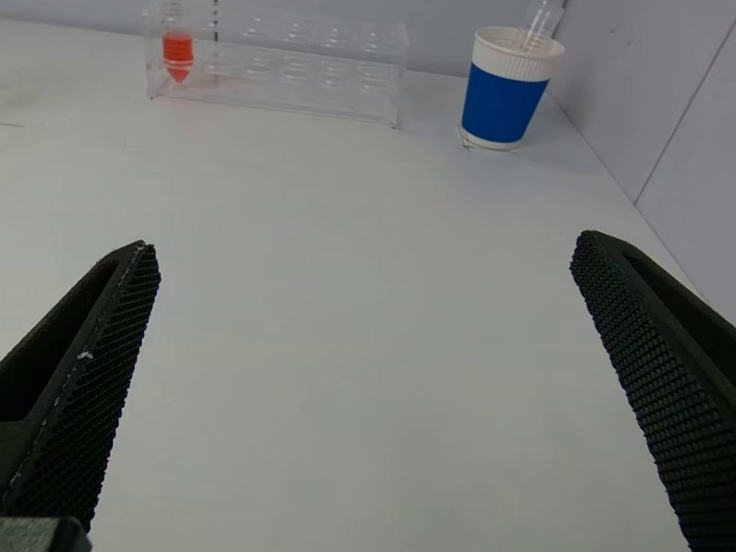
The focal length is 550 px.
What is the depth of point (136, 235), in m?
0.348
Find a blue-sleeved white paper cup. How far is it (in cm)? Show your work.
Pixel: (511, 72)
Endpoints: (487, 147), (517, 50)
Span in pixels = √((517 - 487)² + (147 - 50)²) = 102 px
Real span ≈ 8.7 cm
Depth = focal length · real span / span in pixels = 550 · 8.7 / 102 = 46.9 cm
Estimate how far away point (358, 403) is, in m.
0.264
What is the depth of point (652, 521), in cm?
23.1
